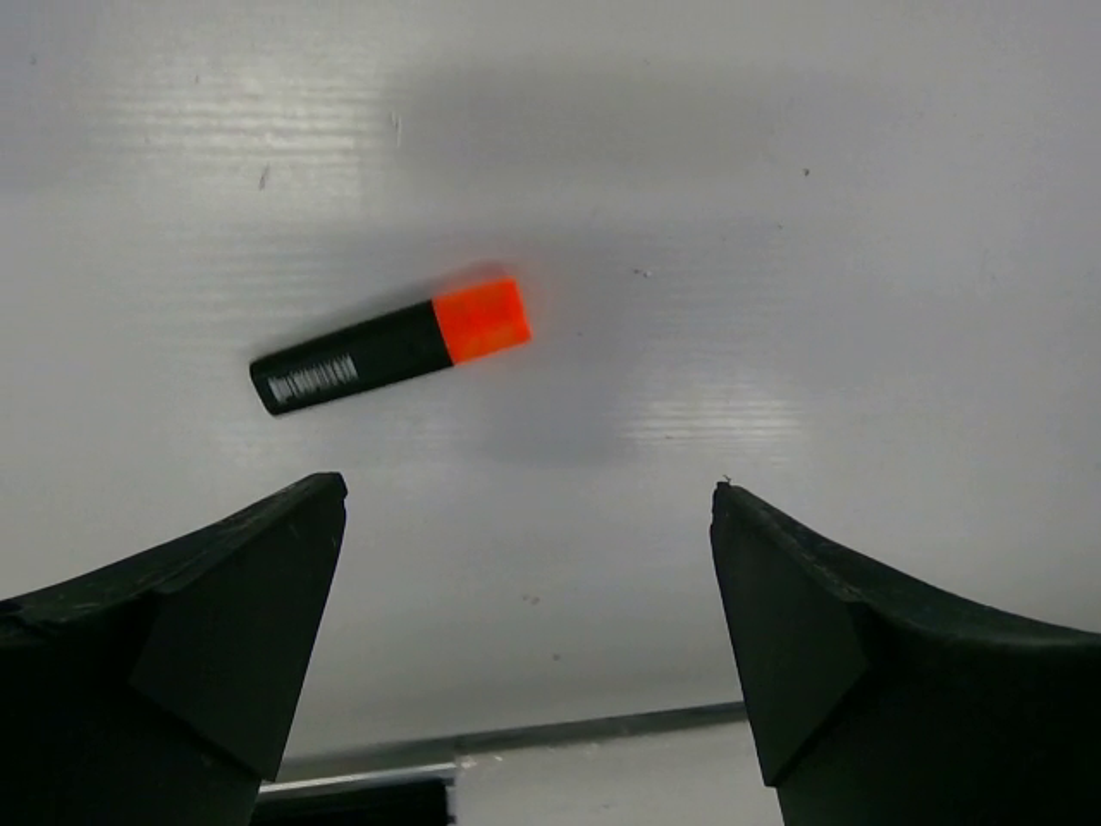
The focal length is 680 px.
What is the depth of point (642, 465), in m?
0.306
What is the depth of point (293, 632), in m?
0.122
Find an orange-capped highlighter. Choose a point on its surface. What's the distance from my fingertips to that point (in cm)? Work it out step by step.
Where the fingertips would meet: at (522, 494), depth ≈ 14.9 cm
Orange-capped highlighter: at (465, 326), depth ≈ 25.2 cm
Forward = object depth − fingertip depth = 25.2 − 14.9 = 10.3 cm
Right of the fingertips ≈ -2.6 cm
Down from the fingertips ≈ -5.1 cm
Total distance = √(forward² + right² + down²) = √(10.3² + (-2.6)² + (-5.1)²) = 11.8 cm
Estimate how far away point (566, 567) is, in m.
0.320
